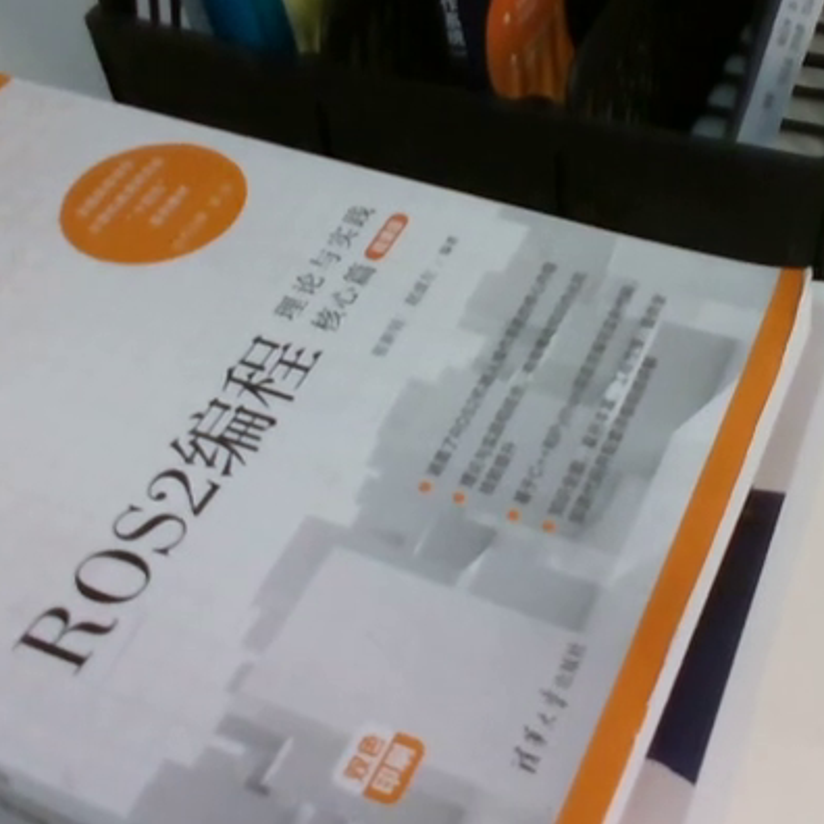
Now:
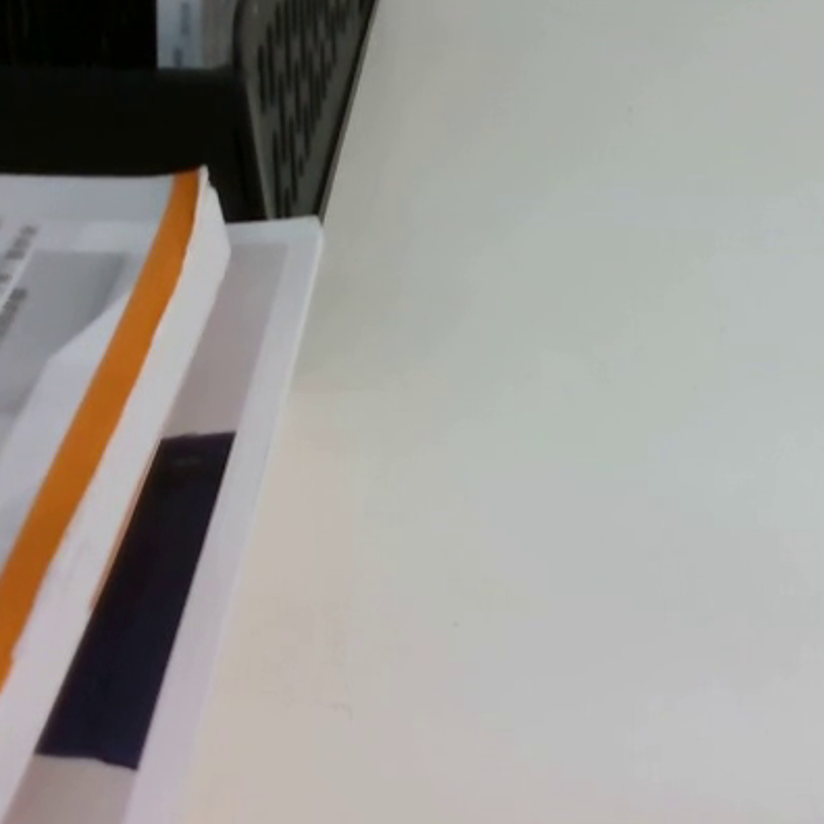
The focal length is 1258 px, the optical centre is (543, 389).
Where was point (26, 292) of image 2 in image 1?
[655, 361]
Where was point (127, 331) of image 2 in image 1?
[734, 417]
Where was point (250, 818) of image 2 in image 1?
[743, 813]
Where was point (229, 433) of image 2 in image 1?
[780, 493]
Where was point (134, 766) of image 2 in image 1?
[693, 781]
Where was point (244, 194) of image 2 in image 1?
[814, 256]
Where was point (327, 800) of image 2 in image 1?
[807, 817]
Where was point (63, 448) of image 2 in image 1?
[683, 521]
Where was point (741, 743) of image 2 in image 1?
out of view
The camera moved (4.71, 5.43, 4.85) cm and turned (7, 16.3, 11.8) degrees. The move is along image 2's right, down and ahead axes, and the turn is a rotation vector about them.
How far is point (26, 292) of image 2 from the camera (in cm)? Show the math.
Same point in image 1: (655, 361)
Lens distortion: small
Without the rotation = (655, 361) rotated by (-7, -16.3, -11.8) degrees = (303, 531)
Disparity in x = 303 − 26 = 277 px
Pixels from centre = 303 − 543 = -240 px
Depth = (focal length × move right − pixels from centre × move ahead) ÷ disparity = (1258 × 4.71 − (-240) × 4.85) ÷ 277 = (5925.18 − (-1164)) ÷ 277 = 7089.18 ÷ 277 = 25.6 cm
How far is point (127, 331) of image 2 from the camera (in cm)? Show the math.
Same point in image 1: (734, 417)
Lens distortion: small
Without the rotation = (734, 417) rotated by (-7, -16.3, -11.8) degrees = (394, 569)
Disparity in x = 394 − 127 = 267 px
Pixels from centre = 394 − 543 = -149 px
Depth = (focal length × move right − pixels from centre × move ahead) ÷ disparity = (1258 × 4.71 − (-149) × 4.85) ÷ 267 = (5925.18 − (-722.65)) ÷ 267 = 6647.83 ÷ 267 = 24.9 cm
